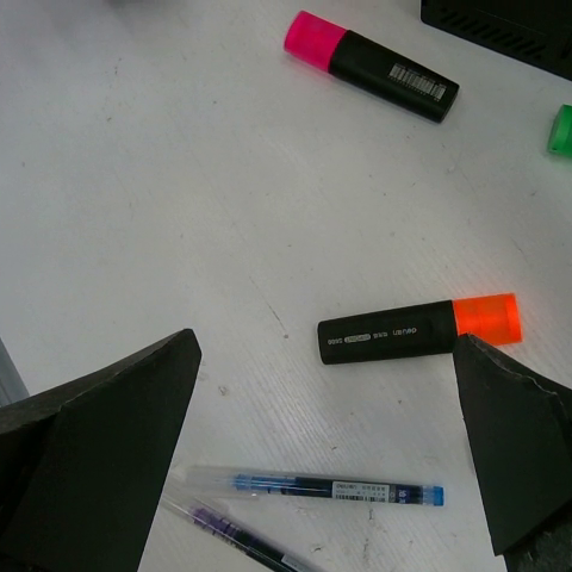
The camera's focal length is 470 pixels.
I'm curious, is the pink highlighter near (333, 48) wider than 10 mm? Yep.
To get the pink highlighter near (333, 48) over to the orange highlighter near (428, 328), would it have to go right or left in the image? right
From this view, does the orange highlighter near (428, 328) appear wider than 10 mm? Yep.
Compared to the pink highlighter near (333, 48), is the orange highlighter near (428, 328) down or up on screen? down
